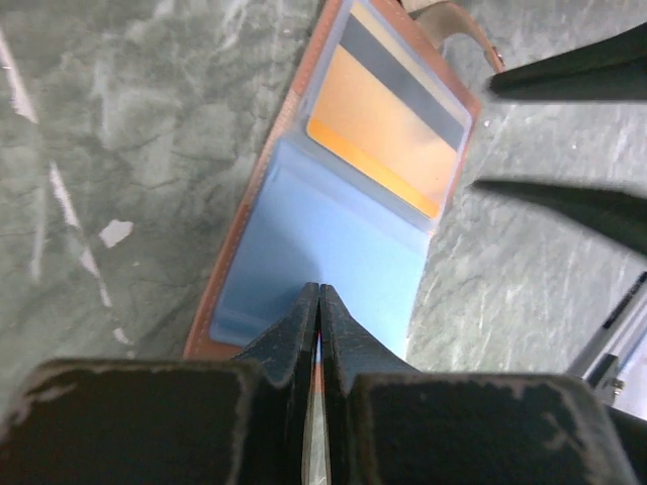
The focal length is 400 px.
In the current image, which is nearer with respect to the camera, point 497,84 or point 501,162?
point 497,84

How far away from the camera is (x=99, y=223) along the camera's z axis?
0.11m

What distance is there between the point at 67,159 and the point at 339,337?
3.34 inches

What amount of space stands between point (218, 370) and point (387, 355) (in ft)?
0.19

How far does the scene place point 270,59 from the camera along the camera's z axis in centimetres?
13.6

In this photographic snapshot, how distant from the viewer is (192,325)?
0.433ft

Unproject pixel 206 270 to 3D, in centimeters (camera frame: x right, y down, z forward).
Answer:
(-3.9, 0.8, 13.2)

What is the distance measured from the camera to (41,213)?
0.10m

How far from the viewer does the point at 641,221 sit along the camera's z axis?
104mm

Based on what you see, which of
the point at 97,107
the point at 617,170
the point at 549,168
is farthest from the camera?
the point at 617,170

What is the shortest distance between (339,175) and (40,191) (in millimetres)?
97

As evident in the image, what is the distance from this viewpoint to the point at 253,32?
13.0 cm

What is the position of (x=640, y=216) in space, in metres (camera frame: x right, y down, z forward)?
(0.085, -0.008, 0.104)

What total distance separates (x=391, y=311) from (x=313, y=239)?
0.06m

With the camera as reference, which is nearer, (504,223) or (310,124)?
(310,124)

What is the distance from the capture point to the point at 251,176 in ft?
0.45

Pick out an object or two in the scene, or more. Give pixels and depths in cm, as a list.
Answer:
- orange card [389,125]: 16.7 cm

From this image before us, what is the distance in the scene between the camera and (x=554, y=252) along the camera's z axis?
315 mm
